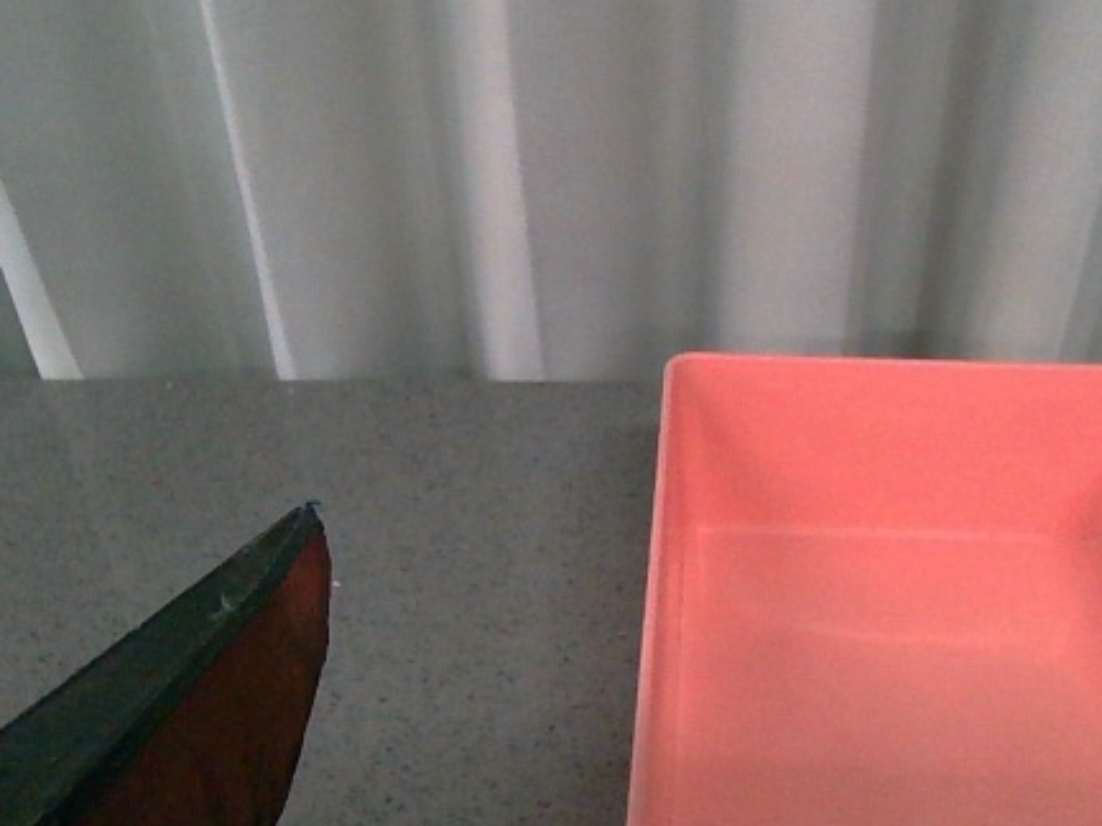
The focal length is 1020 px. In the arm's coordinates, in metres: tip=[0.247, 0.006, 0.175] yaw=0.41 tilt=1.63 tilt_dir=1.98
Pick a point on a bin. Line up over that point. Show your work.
Bin: at (932, 679)
Going straight down, the gripper lands: below the picture
Offset right in the picture ≈ 0.111 m
Offset up in the picture ≈ 0.253 m
Picture right, in the arm's axes = (cos(yaw), sin(yaw)) = (cos(0.41), sin(0.41)) = (0.917, 0.399)
Picture up, in the arm's axes = (-sin(yaw), cos(yaw)) = (-0.399, 0.917)
Move = offset right × picture right + offset up × picture up = 0.111 × (0.917, 0.399) + 0.253 × (-0.399, 0.917) = (0.001, 0.276) m
New position = tip + move = (0.247, 0.006) + (0.001, 0.276) = (0.248, 0.282) m
Distance to move = √(0.001² + 0.276²) = 0.276 m
Lined up before moving (within 0.02 m)? 0.276 ≥ 0.02, so no
